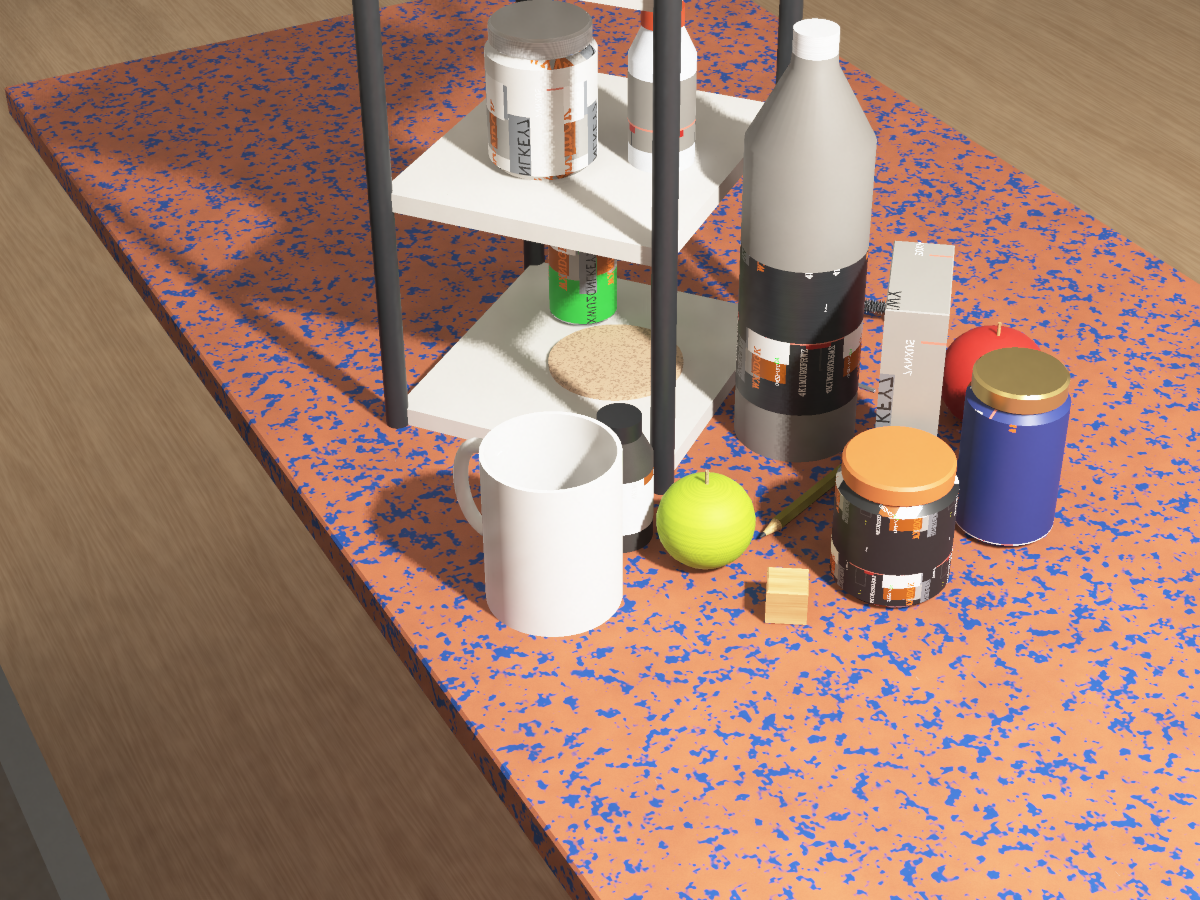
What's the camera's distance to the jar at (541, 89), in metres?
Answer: Around 1.36 meters
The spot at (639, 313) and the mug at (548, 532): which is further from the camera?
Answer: The spot at (639, 313)
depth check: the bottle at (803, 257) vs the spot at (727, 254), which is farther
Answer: The spot at (727, 254)
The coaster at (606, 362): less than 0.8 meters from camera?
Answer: No
